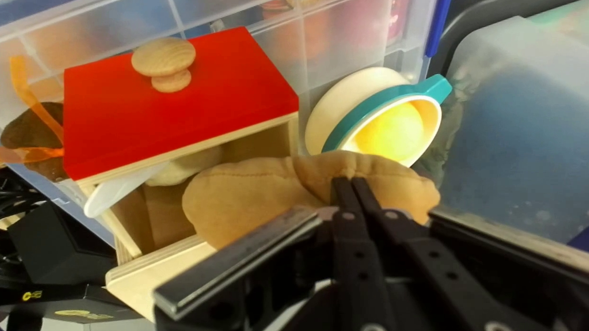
what depth is the bread plushy at pixel x=254, y=190 at
Answer in cm. No need to be exact. Spell it out.
Sixteen centimetres.
From where the camera sits, does point x=513, y=47 lie nearer than point x=326, y=116? (yes/no)
No.
Quick one: depth of the drawer at pixel x=187, y=104 (cm)? No need to be exact. Spell it out.
Eighteen centimetres.
How far from the camera would you say point x=145, y=115 is (cm)? No need to be exact. Spell it out.
Seventeen centimetres.
From this vantage point, how far off is point x=23, y=70 (cm)? No need to be exact. Spell it out.
Twenty centimetres.
Report the depth value at point x=557, y=51. Answer in cm. No need to be exact. Spell it out.
Thirty-eight centimetres.
